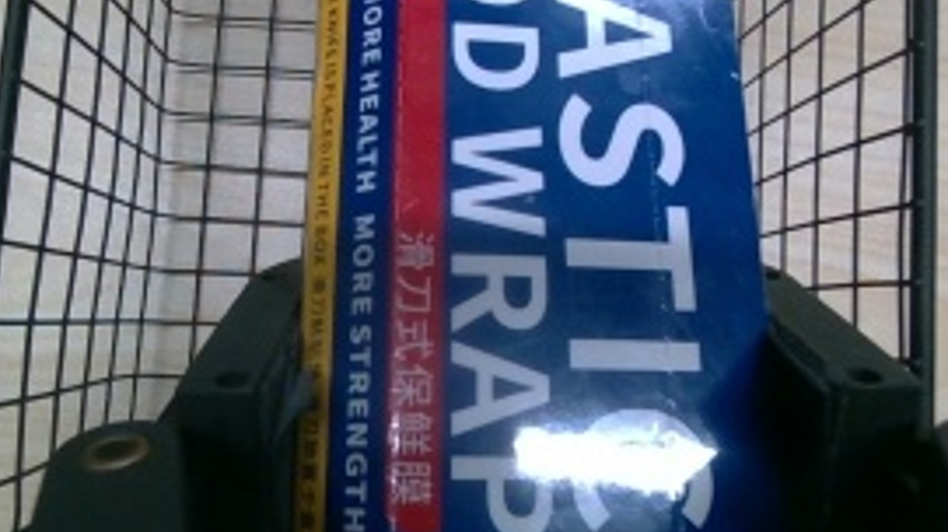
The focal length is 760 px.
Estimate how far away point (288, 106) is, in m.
0.20
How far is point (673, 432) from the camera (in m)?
0.08
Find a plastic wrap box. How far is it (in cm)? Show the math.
Pixel: (557, 246)
Endpoints: (306, 262), (760, 262)
Size in pixels = 760 - 306 = 454 px
Physical size ~ 5.0 cm
Depth = focal length * physical size / size in pixels = 760 * 5.0 / 454 = 8.4 cm
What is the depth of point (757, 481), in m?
0.08
